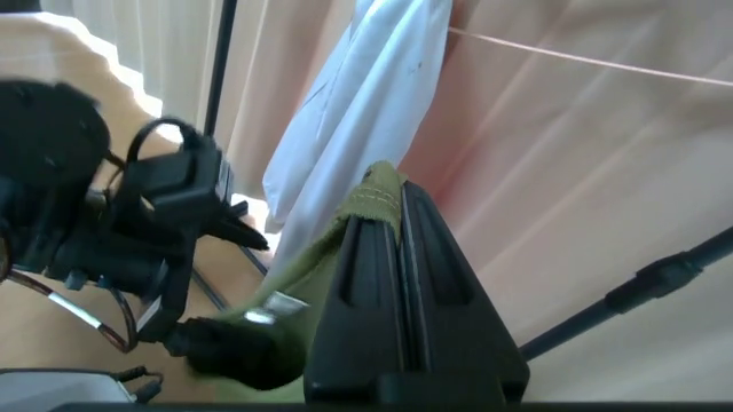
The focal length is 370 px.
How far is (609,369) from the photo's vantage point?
2.234ft

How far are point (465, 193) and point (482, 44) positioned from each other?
26.6 cm

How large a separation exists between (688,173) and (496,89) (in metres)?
0.28

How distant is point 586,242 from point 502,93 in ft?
0.92

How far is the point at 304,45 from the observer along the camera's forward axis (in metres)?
0.76

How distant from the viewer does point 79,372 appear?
1.887ft

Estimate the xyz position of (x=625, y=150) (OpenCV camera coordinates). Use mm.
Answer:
(368, -80, 522)

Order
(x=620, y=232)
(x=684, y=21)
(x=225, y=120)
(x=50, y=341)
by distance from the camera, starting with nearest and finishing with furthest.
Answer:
(x=684, y=21), (x=620, y=232), (x=50, y=341), (x=225, y=120)

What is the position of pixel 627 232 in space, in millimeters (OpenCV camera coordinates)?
(402, 39, 568)

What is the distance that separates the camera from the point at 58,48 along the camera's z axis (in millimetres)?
1332

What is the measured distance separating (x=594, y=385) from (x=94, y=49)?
1.84 meters

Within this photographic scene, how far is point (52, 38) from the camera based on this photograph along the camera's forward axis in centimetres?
134.7

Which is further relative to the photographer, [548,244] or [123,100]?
[123,100]

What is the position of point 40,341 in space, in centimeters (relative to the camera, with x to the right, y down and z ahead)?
(-67.7, 28.0, 76.6)

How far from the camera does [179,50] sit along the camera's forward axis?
3.302ft

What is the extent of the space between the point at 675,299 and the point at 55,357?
3.727 ft

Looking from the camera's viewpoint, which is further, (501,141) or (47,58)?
(47,58)

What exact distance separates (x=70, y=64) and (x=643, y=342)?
1.82 meters

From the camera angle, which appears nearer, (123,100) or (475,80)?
(475,80)

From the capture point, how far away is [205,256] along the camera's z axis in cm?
101.9

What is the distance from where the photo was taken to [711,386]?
23.18 inches

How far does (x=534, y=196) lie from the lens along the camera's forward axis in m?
0.63

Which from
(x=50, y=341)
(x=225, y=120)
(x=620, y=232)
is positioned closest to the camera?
(x=620, y=232)
